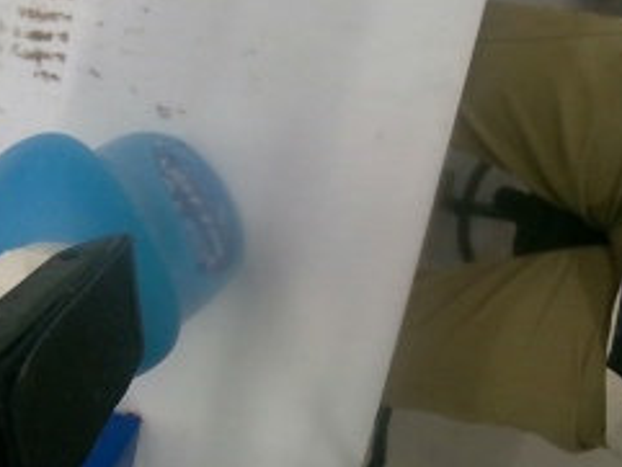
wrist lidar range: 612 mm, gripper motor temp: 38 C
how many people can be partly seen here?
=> One person is partly visible.
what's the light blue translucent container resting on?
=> a white tabletop
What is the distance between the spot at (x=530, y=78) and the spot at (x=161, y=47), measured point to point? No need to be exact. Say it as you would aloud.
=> Twenty-nine centimetres
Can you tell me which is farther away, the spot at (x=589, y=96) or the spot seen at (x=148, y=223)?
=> The spot at (x=589, y=96)
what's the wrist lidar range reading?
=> The wrist lidar range reads 612 mm.
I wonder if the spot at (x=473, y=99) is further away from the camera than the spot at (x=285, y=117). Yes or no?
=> Yes
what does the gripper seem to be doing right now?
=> grasping or handling a blue cup
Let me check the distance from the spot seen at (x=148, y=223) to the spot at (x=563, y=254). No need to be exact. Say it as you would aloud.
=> Forty-four centimetres
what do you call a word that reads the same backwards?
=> a palindrome
